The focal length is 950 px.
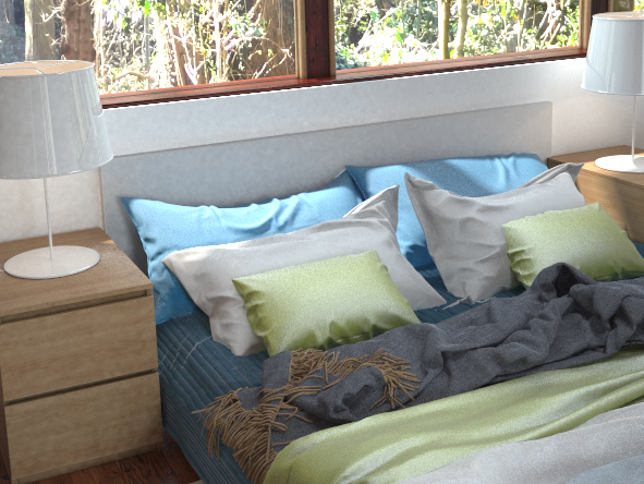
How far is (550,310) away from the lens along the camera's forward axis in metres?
2.55

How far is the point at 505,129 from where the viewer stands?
3808 millimetres

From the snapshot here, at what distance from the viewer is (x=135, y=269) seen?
2.76 metres

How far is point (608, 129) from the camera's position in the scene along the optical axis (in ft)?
13.5

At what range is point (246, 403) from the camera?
2.43m

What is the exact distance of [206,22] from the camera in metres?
3.31

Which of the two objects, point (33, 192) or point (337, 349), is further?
point (33, 192)

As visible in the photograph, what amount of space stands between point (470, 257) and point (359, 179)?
557 millimetres

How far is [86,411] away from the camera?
267 centimetres

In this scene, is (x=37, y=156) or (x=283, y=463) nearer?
(x=283, y=463)

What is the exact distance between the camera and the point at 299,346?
2.64m

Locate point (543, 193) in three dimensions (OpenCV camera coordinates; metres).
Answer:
(0.76, -0.17, 3.32)

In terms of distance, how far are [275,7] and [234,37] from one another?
19 centimetres

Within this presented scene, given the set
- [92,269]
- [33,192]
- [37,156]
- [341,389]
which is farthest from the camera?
[33,192]

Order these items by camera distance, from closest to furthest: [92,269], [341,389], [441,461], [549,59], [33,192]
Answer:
1. [441,461]
2. [341,389]
3. [92,269]
4. [33,192]
5. [549,59]

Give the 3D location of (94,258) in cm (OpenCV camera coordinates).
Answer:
(-68, 5, 284)

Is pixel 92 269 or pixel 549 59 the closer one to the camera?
pixel 92 269

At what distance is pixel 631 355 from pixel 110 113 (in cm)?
175

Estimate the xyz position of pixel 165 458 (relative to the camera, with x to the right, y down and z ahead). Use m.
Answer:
(-0.45, 0.61, 2.78)

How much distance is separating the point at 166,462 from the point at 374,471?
96 cm

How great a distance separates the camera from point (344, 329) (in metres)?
2.68

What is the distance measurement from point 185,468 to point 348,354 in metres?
0.60

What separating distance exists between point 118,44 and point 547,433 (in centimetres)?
193
